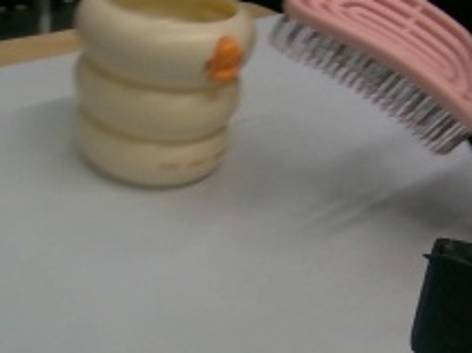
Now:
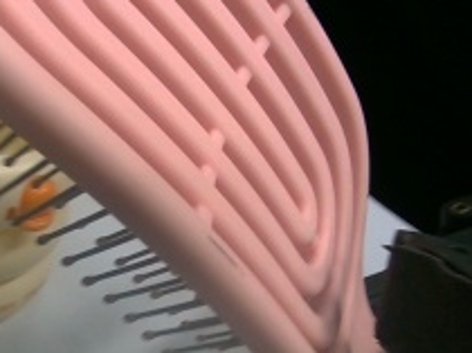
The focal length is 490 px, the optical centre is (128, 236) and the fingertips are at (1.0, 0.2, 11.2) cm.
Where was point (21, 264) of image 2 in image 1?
[218, 118]
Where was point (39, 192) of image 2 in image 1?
[228, 48]
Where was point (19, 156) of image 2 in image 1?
[211, 23]
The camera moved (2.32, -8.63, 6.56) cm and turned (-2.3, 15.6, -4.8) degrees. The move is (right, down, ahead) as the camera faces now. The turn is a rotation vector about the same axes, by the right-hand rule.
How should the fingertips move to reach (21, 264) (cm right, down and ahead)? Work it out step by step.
In image 1: (218, 118)
Lens distortion: small
Corrected for the turn = (218, 118) rotated by (2.3, -15.6, 4.8) degrees = (94, 101)
Shift in y = 101 - 264 = -163 px
Pixels from centre = 101 - 236 = -135 px
Depth = (focal length × move down - pixels from centre × move ahead) / shift = (490 × (-8.63) - (-135) × 6.56) / (-163) = (-4228.7 - (-885.6)) / (-163) = -3343.1 / (-163) = 20.5 cm
Right of the camera = (x - centre x) × depth / focal length = (21 - 128) × 20.5 / 490 = -4.5 cm
Down from the camera = (y - centre y) × depth / focal length = (264 - 236) × 20.5 / 490 = 1.2 cm
Offset = (right, down, depth) - fingertips = (-4.5, 1.2, 20.5) - (1.0, 0.2, 11.2) = (-5.5, 1.0, 9.3) cm
Between the fingers? no
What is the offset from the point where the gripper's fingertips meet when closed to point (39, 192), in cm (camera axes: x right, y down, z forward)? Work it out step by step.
In image 1: (228, 48)
Lens distortion: small
Corrected for the turn = (228, 48) rotated by (2.3, -15.6, 4.8) degrees = (110, 33)
Shift in y = 33 - 192 = -159 px
Pixels from centre = 33 - 236 = -203 px
Depth = (focal length × move down - pixels from centre × move ahead) / shift = (490 × (-8.63) - (-203) × 6.56) / (-159) = (-4228.7 - (-1331.68)) / (-159) = -2897.02 / (-159) = 18.2 cm
Right of the camera = (x - centre x) × depth / focal length = (39 - 128) × 18.2 / 490 = -3.3 cm
Down from the camera = (y - centre y) × depth / focal length = (192 - 236) × 18.2 / 490 = -1.6 cm
Offset = (right, down, depth) - fingertips = (-3.3, -1.6, 18.2) - (1.0, 0.2, 11.2) = (-4.3, -1.8, 7.0) cm
Between the fingers? no
